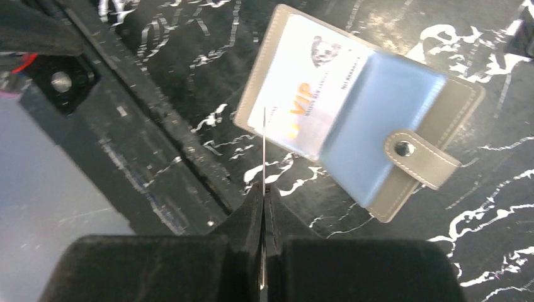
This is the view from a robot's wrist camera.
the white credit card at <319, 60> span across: 0.065 meters
